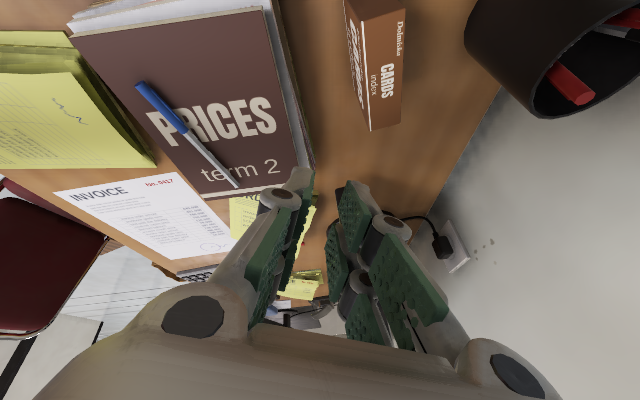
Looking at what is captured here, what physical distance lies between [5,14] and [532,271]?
59.4cm

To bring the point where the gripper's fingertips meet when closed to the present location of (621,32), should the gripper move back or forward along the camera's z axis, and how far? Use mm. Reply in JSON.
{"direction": "forward", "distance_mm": 30}

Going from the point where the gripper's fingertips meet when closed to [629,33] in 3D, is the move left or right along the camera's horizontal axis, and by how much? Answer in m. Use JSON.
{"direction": "right", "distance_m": 0.208}

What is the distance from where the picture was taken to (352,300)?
10.0 cm

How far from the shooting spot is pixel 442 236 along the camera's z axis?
47.0 centimetres

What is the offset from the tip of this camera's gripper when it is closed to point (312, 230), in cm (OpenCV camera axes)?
(-1.7, 5.6, 40.1)

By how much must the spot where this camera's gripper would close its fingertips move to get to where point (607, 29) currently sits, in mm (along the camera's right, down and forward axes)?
(205, -136, 36)

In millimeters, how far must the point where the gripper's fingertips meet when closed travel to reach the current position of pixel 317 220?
369

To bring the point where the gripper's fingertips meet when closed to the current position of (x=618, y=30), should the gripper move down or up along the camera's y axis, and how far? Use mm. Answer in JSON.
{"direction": "up", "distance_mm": 132}

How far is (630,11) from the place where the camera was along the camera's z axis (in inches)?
5.22

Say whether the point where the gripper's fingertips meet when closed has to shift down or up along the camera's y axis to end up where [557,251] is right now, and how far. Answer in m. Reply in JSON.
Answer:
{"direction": "down", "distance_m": 0.044}

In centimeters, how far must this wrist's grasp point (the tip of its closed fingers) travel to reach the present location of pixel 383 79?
13.1

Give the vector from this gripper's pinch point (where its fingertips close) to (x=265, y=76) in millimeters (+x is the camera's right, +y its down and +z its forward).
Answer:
(-47, -120, 69)

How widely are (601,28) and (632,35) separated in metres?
0.02

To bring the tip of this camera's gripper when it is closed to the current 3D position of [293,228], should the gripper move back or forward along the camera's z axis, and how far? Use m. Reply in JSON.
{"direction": "back", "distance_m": 0.039}

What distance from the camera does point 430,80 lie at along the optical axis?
0.882 ft

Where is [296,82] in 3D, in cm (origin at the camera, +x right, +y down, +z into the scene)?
(-2.6, -12.8, 25.1)

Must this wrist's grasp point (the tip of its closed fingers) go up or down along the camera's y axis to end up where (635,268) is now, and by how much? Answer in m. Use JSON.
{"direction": "down", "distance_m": 0.044}

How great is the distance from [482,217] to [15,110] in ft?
1.95

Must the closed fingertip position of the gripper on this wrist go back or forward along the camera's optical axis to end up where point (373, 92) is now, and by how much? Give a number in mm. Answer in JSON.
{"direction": "forward", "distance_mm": 61}
